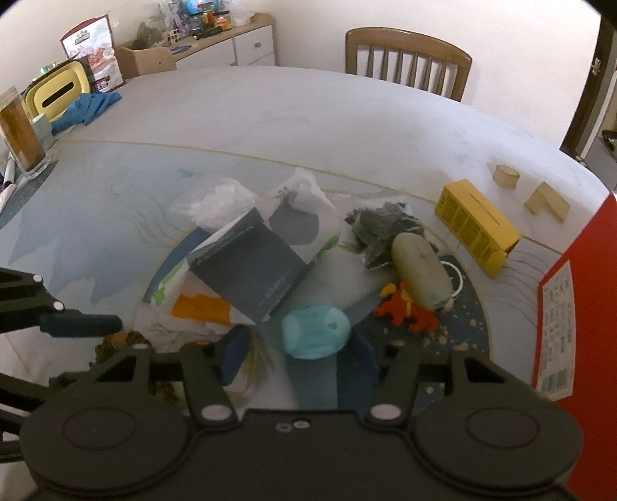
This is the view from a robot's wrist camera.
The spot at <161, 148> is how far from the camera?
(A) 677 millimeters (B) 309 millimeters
(B)
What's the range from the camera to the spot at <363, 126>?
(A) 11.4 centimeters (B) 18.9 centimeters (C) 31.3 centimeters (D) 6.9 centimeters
(C)
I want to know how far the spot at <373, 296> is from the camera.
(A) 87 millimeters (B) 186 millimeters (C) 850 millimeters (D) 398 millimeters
(B)
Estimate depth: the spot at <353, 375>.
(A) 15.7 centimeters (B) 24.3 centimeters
(A)
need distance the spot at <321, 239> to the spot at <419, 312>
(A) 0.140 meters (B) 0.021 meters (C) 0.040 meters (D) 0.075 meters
(D)
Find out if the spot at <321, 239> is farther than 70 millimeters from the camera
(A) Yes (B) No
(A)
